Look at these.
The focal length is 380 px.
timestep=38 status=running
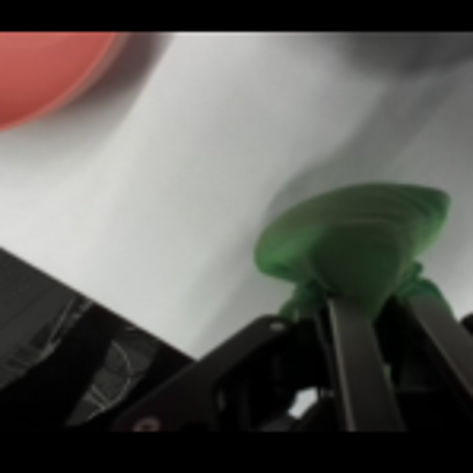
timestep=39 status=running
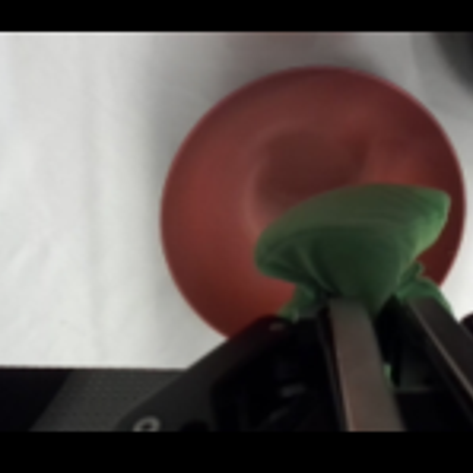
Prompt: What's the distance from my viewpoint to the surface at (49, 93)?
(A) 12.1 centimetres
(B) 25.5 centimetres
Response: B

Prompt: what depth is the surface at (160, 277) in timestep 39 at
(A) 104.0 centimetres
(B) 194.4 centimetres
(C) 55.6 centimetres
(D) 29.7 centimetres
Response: D

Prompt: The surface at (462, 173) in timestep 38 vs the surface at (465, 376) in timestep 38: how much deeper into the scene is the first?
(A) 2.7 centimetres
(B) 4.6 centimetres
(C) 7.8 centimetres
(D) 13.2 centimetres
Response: D

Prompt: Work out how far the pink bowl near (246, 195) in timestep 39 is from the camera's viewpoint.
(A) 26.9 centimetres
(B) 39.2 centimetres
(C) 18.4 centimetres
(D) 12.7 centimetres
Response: A

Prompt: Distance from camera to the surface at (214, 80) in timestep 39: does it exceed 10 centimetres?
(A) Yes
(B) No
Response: A

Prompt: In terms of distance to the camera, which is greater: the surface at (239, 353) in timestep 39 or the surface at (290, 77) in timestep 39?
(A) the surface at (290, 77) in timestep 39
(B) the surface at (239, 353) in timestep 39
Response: A

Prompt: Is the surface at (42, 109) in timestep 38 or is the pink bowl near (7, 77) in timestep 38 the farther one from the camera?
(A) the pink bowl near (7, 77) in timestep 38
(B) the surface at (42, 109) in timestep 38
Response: A

